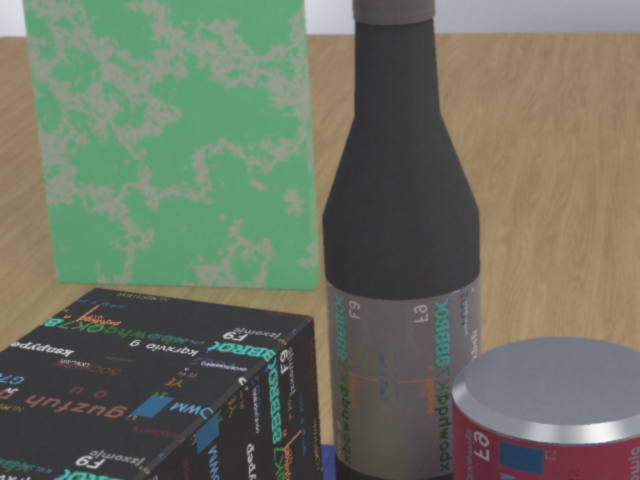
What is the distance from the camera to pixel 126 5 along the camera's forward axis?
2.693 metres

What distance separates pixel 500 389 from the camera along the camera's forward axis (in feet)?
1.528

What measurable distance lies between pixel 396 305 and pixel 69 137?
2.354m

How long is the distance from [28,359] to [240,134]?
2468 millimetres

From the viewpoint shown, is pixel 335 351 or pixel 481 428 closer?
pixel 481 428

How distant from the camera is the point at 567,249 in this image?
2.969 meters

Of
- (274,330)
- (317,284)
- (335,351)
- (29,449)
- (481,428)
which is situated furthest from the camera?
(317,284)

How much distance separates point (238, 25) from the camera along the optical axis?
266.4cm

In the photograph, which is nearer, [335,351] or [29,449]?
[29,449]

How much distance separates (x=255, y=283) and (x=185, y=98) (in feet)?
1.291

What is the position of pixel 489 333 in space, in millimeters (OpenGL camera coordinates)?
(306, -169, -2597)

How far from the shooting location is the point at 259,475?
28.0cm

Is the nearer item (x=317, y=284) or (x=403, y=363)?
(x=403, y=363)

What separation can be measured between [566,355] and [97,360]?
243 millimetres

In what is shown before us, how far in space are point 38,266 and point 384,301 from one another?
8.465 ft

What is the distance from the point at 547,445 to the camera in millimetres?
440

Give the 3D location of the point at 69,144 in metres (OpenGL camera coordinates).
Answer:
(-0.491, 0.187, -2.817)

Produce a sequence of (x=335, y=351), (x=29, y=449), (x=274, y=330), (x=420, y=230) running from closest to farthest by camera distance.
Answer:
(x=29, y=449)
(x=274, y=330)
(x=420, y=230)
(x=335, y=351)

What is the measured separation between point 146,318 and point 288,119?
7.949 ft

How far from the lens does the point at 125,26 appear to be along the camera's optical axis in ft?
8.885

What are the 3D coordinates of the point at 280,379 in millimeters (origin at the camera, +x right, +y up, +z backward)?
(-8, -28, -284)

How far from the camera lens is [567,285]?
278.9 centimetres

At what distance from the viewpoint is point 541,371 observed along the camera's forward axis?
477 mm
